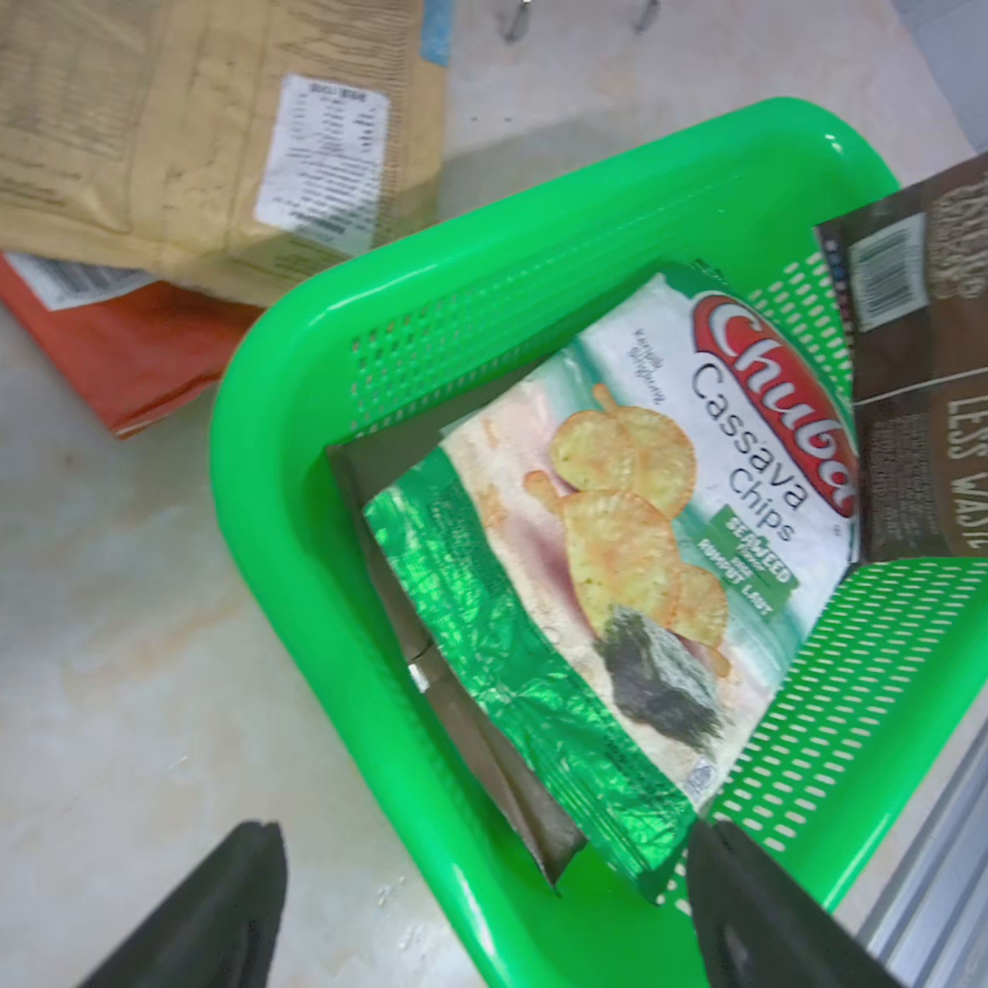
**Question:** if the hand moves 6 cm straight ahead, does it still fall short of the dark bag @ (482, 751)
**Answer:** Yes

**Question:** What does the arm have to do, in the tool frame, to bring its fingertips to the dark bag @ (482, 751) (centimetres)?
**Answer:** 0.6 right / 9.1 down / 9.7 forward

